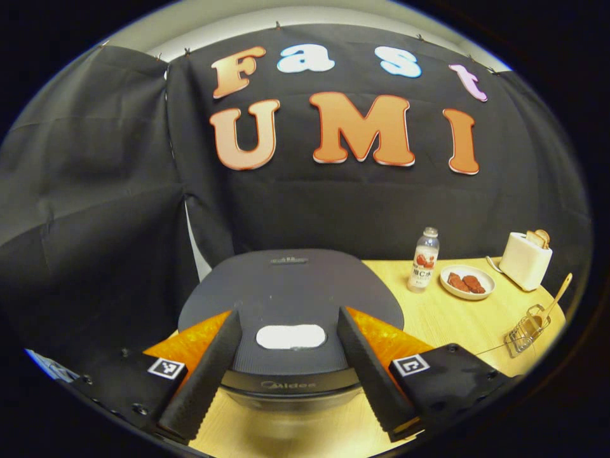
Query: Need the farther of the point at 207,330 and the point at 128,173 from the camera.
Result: The point at 128,173
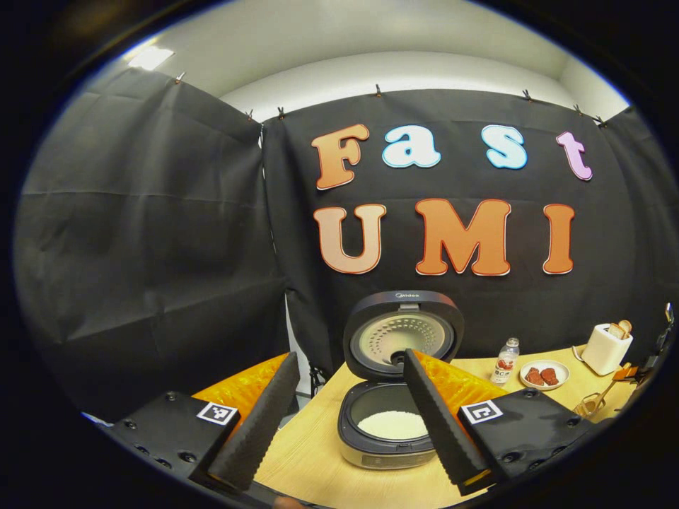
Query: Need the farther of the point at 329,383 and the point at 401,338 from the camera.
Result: The point at 329,383
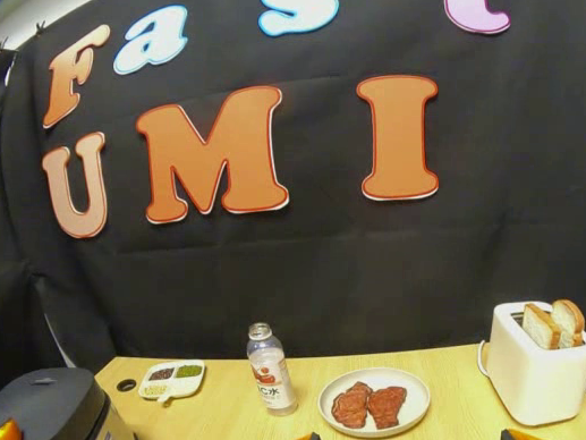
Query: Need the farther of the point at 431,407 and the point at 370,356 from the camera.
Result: The point at 370,356
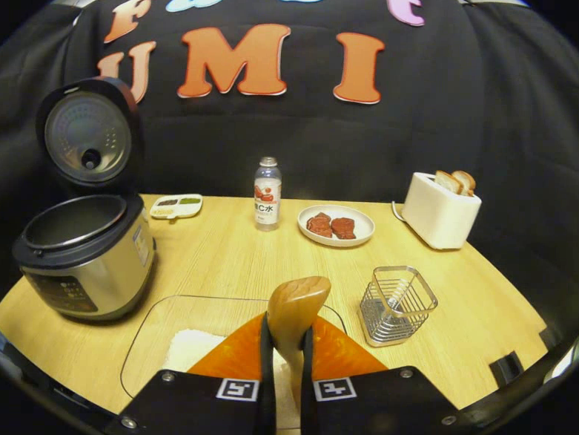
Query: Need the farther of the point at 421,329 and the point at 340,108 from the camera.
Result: The point at 340,108
